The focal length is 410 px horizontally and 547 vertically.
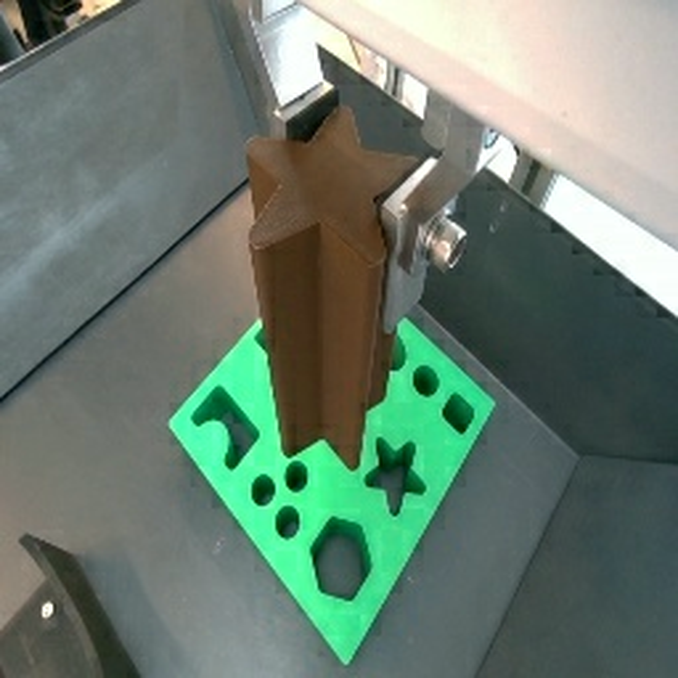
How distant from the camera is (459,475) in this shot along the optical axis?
0.435 meters

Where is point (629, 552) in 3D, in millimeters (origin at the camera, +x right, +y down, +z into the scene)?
(254, 137, 350)

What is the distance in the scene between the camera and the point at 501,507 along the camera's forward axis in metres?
0.422

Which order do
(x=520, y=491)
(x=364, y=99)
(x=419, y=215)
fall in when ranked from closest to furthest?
1. (x=419, y=215)
2. (x=520, y=491)
3. (x=364, y=99)

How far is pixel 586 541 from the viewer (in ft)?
1.238

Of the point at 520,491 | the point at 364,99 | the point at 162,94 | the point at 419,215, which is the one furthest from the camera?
the point at 162,94

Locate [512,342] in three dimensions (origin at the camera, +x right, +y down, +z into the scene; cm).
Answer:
(19.8, 0.3, 45.1)

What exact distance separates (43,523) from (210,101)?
0.427 metres

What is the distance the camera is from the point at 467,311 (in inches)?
18.81

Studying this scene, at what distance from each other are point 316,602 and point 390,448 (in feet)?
0.402

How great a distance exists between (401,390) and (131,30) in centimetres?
46.4

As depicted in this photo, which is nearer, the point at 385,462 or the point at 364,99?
the point at 385,462

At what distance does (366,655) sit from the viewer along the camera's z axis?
1.212 feet

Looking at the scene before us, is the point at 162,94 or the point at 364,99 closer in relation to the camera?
the point at 364,99

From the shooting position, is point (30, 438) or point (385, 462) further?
point (30, 438)

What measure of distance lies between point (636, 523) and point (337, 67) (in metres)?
0.453

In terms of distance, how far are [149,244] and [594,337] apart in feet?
1.659

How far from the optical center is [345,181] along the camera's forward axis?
12.4 centimetres

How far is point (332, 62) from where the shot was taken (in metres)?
0.472

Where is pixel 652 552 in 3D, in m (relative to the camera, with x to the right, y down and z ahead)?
(0.266, 0.132, 0.339)

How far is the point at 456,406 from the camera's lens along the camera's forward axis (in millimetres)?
429

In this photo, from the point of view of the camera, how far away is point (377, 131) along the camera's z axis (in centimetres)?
46.5

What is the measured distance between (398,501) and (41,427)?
38.8 centimetres
